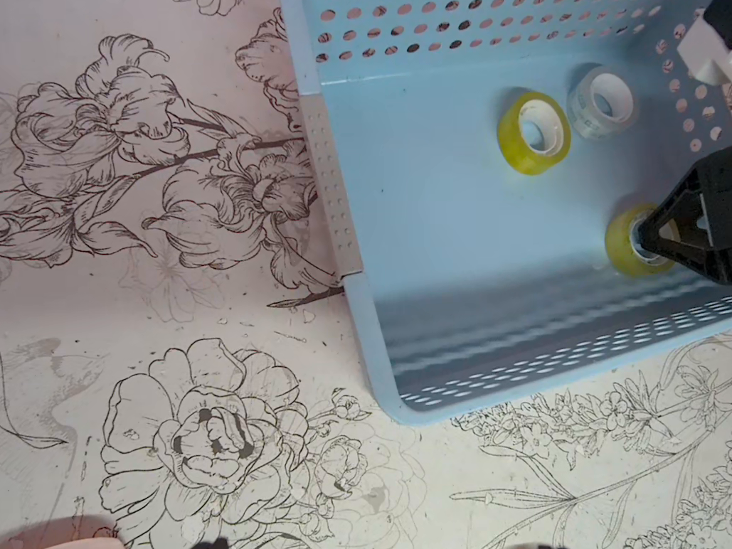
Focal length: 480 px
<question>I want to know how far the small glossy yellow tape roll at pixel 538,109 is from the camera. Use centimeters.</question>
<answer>About 32.0 cm from the camera.</answer>
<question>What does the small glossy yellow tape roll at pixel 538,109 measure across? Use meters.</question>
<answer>Just about 0.050 m.</answer>
